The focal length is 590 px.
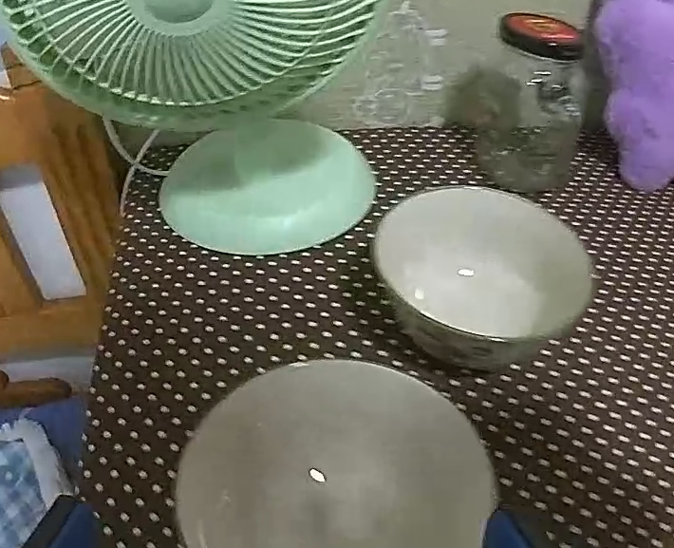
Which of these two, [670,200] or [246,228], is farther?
[670,200]

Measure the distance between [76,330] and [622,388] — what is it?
0.577 metres

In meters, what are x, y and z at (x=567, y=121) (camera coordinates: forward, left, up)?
(0.408, -0.174, 0.118)

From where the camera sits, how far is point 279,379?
250 mm

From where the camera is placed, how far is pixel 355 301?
0.380 meters

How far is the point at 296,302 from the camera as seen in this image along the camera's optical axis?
1.243ft

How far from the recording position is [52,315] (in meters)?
0.619

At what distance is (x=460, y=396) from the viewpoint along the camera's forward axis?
0.327 meters

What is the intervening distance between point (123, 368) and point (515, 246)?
253mm

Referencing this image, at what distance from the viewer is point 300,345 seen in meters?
0.353

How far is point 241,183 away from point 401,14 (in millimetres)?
211

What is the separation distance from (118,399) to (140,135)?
267mm

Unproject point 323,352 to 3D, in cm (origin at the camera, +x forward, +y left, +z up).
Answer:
(34.9, 0.8, -4.7)

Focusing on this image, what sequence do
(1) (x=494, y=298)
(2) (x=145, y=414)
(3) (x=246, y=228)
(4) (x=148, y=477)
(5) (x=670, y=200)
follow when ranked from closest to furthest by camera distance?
(4) (x=148, y=477)
(2) (x=145, y=414)
(1) (x=494, y=298)
(3) (x=246, y=228)
(5) (x=670, y=200)

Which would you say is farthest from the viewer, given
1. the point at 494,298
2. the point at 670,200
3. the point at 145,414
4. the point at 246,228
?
the point at 670,200

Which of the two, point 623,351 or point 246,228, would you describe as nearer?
point 623,351

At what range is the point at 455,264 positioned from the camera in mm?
355

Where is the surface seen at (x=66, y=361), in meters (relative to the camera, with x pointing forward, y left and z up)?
(0.688, 0.347, -0.107)

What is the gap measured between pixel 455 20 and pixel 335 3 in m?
0.266

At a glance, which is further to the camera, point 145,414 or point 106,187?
point 106,187

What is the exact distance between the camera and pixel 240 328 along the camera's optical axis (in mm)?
362

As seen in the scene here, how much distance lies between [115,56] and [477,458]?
0.254 metres

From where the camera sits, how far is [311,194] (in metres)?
0.435
